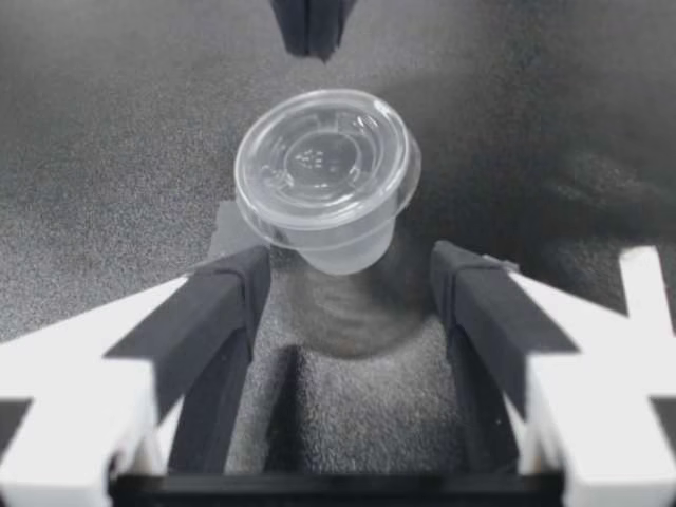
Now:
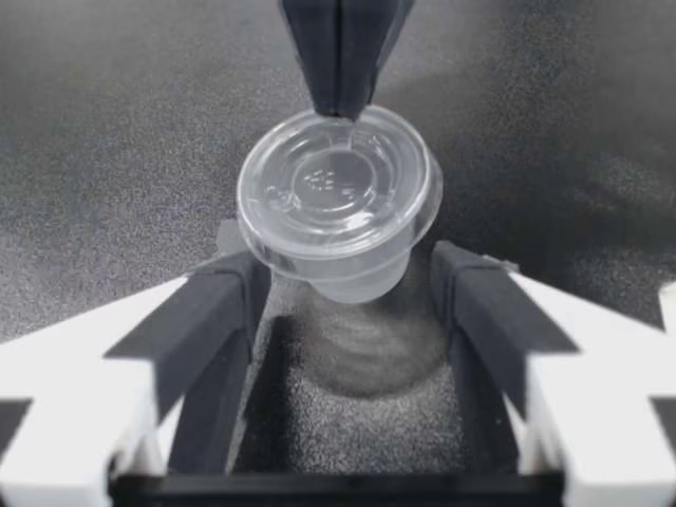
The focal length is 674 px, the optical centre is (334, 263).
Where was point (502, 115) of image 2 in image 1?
[479, 101]
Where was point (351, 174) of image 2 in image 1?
[338, 153]
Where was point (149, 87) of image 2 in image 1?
[149, 79]
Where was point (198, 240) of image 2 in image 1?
[198, 219]
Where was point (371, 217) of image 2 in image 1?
[356, 191]
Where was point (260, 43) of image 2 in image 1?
[253, 36]
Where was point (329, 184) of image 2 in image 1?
[318, 162]
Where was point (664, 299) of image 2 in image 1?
[625, 266]
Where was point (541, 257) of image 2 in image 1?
[513, 229]
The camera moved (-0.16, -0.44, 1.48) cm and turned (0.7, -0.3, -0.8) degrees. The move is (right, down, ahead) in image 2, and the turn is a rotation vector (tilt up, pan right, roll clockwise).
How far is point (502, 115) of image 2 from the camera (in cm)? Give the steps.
Match in image 1: (479, 101)
Lens distortion: small
Without the rotation = (479, 101) rotated by (-0.7, 0.3, 0.8) degrees = (484, 112)
Disparity in x = 484 − 502 = -18 px
Pixels from centre = 484 − 334 = 150 px
Depth = (focal length × move right − pixels from centre × move ahead) ÷ disparity = (674 × (-0.16) − 150 × 1.48) ÷ (-18) = (-107.84 − 222) ÷ (-18) = -329.84 ÷ (-18) = 18.3 cm
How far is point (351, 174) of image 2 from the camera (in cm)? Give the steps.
Match in image 1: (338, 153)
Lens distortion: small
Without the rotation = (338, 153) rotated by (-0.7, 0.3, 0.8) degrees = (343, 162)
Disparity in y = 162 − 174 = -12 px
Pixels from centre = 162 − 263 = -101 px
Depth = (focal length × move down − pixels from centre × move ahead) ÷ disparity = (674 × (-0.44) − (-101) × 1.48) ÷ (-12) = (-296.56 − (-149.48)) ÷ (-12) = -147.08 ÷ (-12) = 12.3 cm
